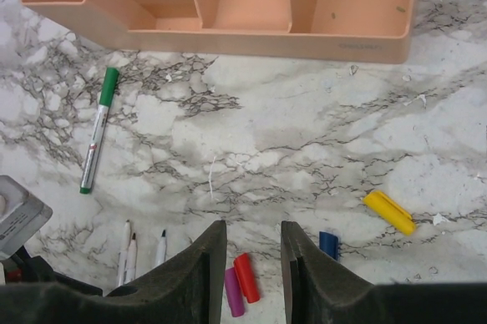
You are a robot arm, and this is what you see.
To shift a zoomed-in viewing window from the yellow pen cap @ x=377, y=199 over to the green-capped pen @ x=112, y=73, would the window move right or left? Answer in JSON. -> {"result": "left"}
In standard image coordinates, is the x value of the green-capped pen @ x=112, y=73 less than half the image width? Answer in JSON. -> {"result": "yes"}
A tool is carried from the yellow pen cap @ x=377, y=199 straight over to the white pen @ x=162, y=245. Does it head right or left in the picture? Answer in JSON. -> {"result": "left"}
With the gripper at the image centre, which of its sides is more likely to bump the white pen @ x=162, y=245, left or right? Answer in JSON. -> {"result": "left"}
